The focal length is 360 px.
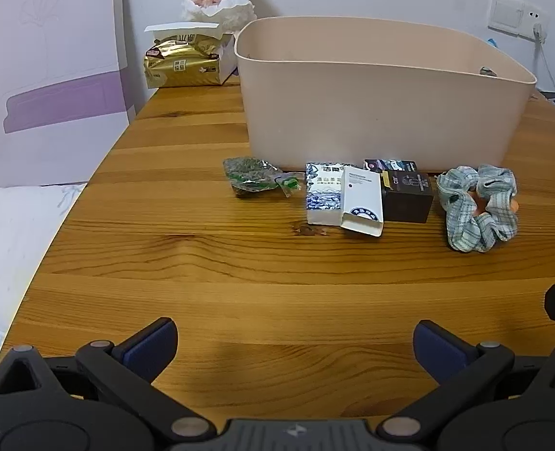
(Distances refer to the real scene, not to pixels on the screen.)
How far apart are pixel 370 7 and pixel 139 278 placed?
26.51 inches

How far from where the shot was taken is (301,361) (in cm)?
21.0

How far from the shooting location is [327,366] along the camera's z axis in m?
0.206

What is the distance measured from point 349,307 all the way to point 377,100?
0.165 metres

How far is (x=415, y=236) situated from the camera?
0.281 meters

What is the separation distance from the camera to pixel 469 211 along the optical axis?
0.820ft

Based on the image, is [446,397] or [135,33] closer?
[446,397]

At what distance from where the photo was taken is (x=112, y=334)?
0.226 meters

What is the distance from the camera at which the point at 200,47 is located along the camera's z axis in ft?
1.675

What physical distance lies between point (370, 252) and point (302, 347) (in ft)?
0.318

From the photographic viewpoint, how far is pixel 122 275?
0.867 ft

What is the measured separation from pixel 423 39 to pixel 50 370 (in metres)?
0.504

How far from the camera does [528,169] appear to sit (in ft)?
1.158

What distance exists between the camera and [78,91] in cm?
65.0

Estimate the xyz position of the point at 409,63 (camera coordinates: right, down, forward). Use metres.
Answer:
(0.175, -0.220, 0.430)

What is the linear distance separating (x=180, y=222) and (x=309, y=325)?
146 mm

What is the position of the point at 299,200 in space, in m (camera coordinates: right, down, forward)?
(0.019, -0.022, 0.318)

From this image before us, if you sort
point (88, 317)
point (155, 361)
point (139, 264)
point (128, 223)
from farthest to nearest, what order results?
point (128, 223)
point (139, 264)
point (88, 317)
point (155, 361)

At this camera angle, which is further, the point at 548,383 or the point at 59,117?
the point at 59,117

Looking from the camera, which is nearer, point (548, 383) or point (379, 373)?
point (548, 383)

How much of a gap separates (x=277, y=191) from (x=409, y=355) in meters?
0.185

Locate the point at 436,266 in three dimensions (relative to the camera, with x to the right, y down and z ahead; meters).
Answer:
(0.121, 0.031, 0.257)

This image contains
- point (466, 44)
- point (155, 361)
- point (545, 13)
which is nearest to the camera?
point (155, 361)
